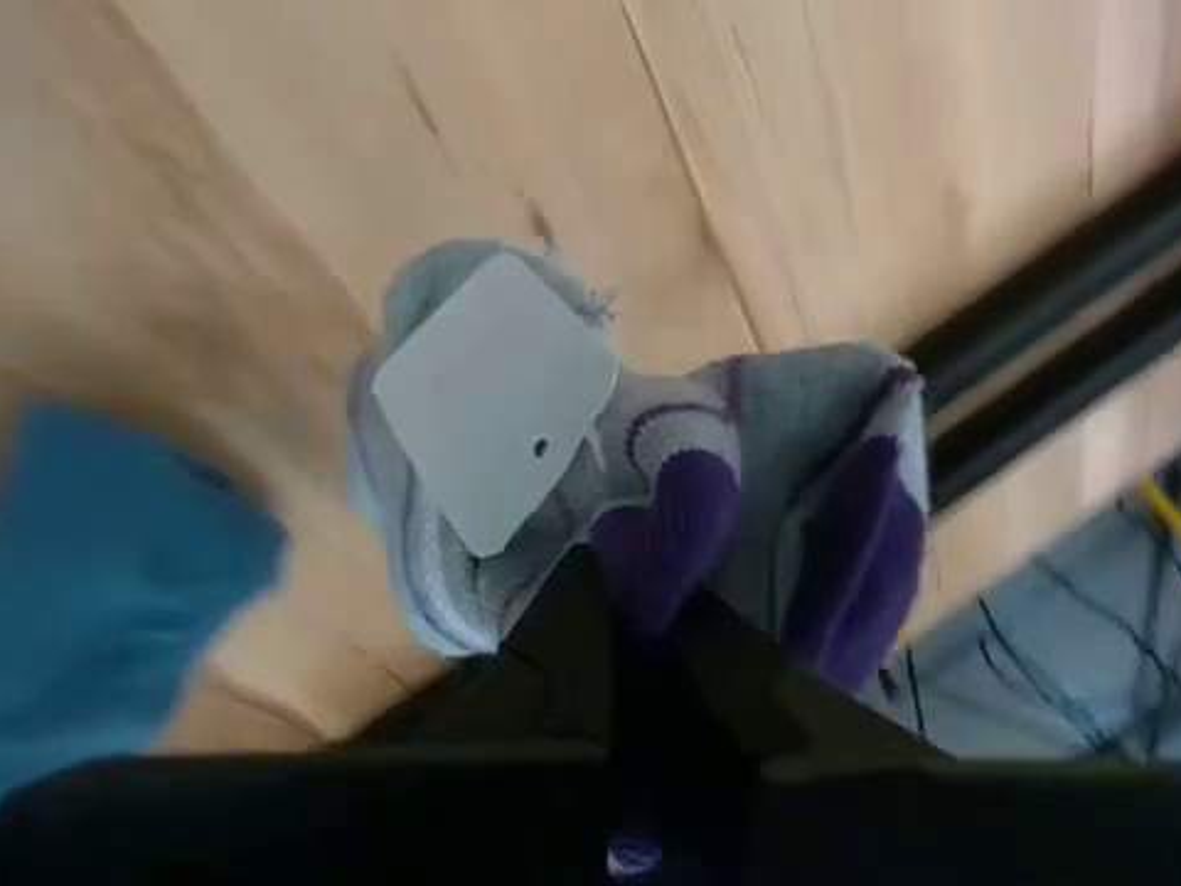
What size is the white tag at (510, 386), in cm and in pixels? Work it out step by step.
True size ≈ 3.0 cm
Edges: (418, 479), (580, 317)
Apparent size = √((580 − 418)² + (479 − 317)²) = 229 px
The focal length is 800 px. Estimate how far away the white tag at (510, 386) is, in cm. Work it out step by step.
Distance from the camera = focal length × true size ÷ apparent size = 800 × 3.0 ÷ 229 = 10.5 cm
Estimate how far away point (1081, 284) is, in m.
0.255
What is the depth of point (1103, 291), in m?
0.261
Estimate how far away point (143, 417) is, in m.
0.177
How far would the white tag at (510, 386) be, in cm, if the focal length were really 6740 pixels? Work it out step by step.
Distance from the camera = focal length × true size ÷ apparent size = 6740 × 3.0 ÷ 229 = 88.3 cm
